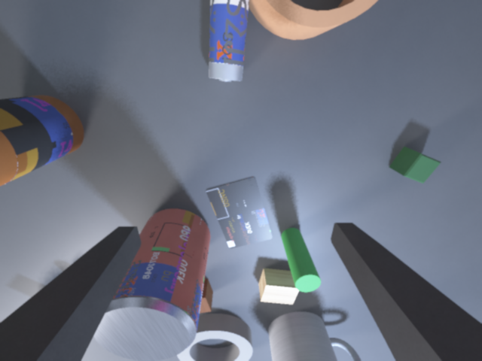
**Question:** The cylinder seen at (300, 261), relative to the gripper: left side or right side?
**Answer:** Should be right.

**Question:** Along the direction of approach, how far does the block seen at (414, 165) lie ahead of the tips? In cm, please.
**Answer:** Still 9.0 cm.

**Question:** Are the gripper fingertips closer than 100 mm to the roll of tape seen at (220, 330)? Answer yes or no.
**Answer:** No

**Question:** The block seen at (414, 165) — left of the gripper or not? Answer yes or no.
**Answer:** No

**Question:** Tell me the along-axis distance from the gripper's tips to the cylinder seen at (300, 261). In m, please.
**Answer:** 0.064 m more.

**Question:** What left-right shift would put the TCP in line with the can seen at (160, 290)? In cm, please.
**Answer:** Something like 5.2 cm to the left.

